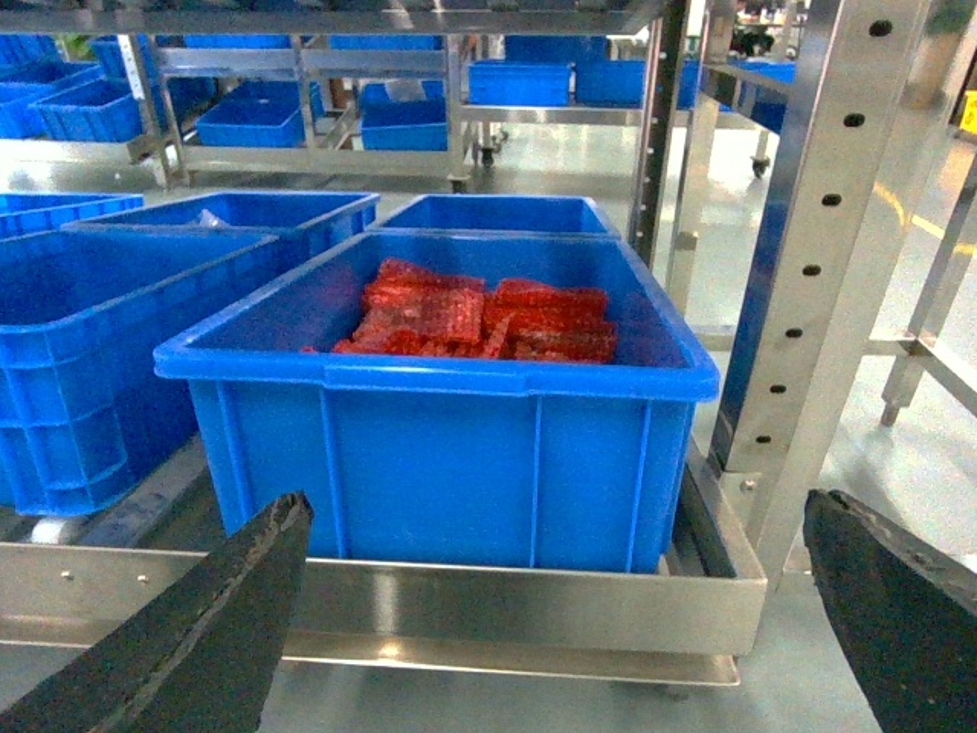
Q: For alignment with the perforated steel post at column 809, row 229, would you move the gripper left or right?
A: right
Q: How far does the hand have to reach forward to get level with the perforated steel post at column 809, row 229? [inches]
A: 14
